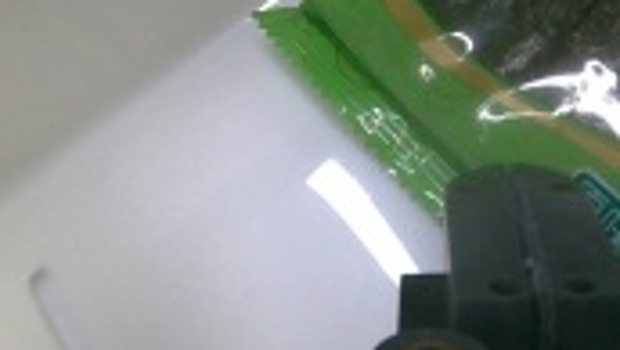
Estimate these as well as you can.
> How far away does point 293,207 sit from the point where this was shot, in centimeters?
13.1
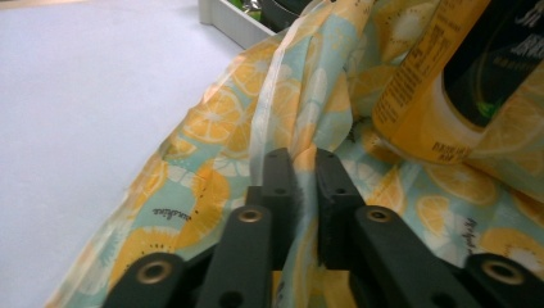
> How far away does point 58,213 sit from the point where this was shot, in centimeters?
15.1
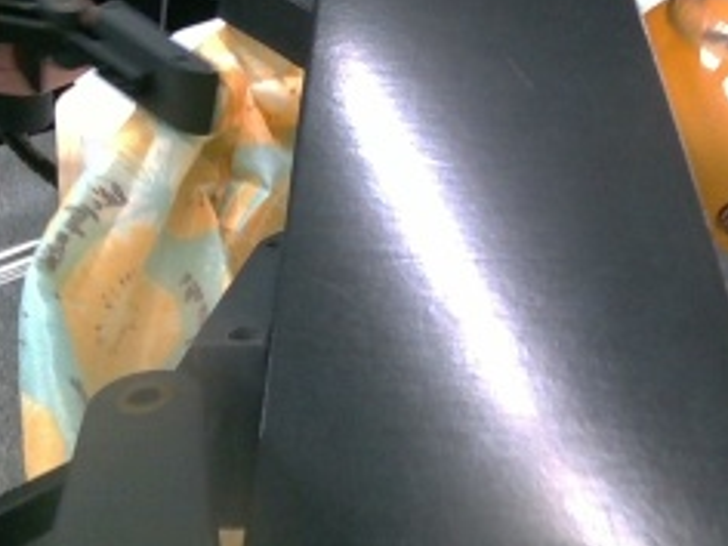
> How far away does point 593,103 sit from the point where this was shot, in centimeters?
8.3
